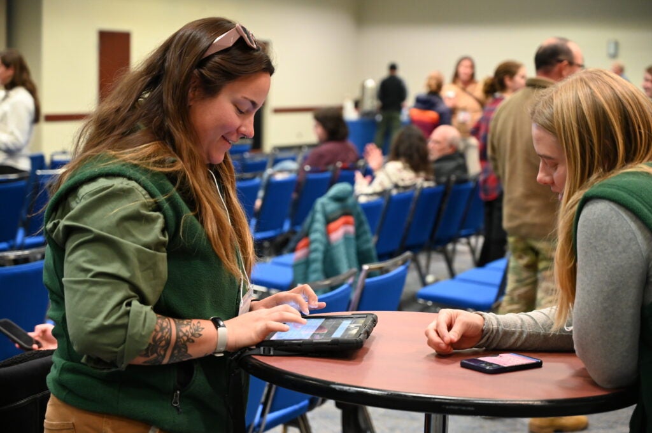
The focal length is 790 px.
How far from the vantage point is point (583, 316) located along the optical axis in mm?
1391

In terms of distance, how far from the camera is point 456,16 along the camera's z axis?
1579cm

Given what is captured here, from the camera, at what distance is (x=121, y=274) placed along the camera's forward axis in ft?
4.35

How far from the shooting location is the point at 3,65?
5.67 metres

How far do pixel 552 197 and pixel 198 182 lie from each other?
7.13 feet

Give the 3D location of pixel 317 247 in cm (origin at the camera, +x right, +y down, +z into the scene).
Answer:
(-4, 14, 341)

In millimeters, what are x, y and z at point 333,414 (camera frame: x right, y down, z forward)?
(33, 889, 3527)

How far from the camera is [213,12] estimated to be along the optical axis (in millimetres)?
12773

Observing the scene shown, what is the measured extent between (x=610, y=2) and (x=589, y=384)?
1397cm

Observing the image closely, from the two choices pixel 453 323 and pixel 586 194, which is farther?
pixel 453 323

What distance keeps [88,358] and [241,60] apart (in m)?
0.64

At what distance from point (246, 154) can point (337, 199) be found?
4773mm

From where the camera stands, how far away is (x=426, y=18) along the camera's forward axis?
16.2 meters

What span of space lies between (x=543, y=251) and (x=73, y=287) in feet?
8.37

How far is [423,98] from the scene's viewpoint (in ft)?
30.7

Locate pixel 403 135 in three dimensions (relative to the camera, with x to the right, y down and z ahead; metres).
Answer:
(0.56, -0.58, 5.61)

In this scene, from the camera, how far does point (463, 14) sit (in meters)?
15.7

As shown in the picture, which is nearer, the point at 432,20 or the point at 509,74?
the point at 509,74

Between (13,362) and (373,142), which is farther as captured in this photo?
(373,142)

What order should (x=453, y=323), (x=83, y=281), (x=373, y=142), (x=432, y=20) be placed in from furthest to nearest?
(x=432, y=20), (x=373, y=142), (x=453, y=323), (x=83, y=281)

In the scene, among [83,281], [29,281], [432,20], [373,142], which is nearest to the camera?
[83,281]

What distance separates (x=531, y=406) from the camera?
131cm

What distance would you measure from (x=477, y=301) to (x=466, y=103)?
585cm
